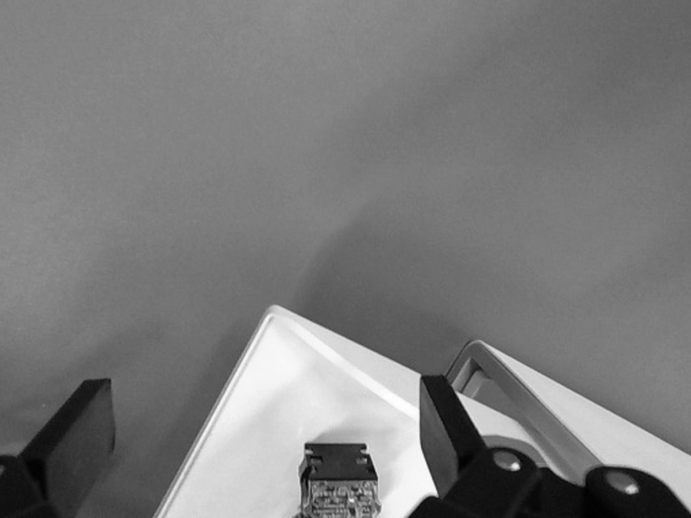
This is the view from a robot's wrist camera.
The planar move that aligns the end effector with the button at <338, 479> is 2.9 centimetres to the right and 7.9 centimetres down.
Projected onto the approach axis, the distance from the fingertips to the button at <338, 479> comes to 6.6 centimetres.
